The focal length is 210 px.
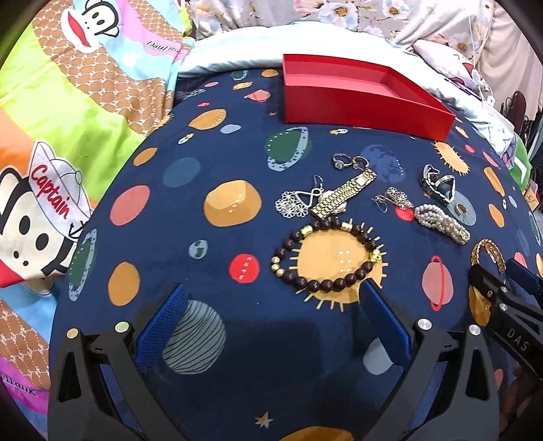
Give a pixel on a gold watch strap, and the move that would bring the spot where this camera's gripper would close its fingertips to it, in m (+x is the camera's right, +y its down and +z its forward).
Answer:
(343,197), offset (0.057, -0.053, 0.027)

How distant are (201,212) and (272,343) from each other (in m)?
0.11

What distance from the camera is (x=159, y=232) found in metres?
0.15

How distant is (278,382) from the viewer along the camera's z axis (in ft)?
0.29

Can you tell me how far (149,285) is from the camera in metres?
0.12

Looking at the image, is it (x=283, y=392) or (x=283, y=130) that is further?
(x=283, y=130)

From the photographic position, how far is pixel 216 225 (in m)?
0.15

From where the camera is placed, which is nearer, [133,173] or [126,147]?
[133,173]

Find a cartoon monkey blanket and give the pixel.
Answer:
(68, 136)

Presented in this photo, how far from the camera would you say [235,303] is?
118 mm

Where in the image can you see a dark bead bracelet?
(339, 282)

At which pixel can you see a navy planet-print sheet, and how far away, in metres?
(238,373), 0.093 metres

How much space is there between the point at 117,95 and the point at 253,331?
0.44 meters

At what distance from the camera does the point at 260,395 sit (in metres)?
0.09

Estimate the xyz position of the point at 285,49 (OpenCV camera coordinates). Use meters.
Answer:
(0.036, -0.435, 0.399)

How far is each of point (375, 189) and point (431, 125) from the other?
6.31 inches

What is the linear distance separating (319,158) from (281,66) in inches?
13.19

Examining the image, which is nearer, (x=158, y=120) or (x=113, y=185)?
(x=113, y=185)

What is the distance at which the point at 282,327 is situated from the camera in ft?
0.36

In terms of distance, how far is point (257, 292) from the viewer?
0.12m

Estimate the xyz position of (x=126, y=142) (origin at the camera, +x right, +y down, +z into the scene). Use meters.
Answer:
(-0.243, -0.131, 0.271)
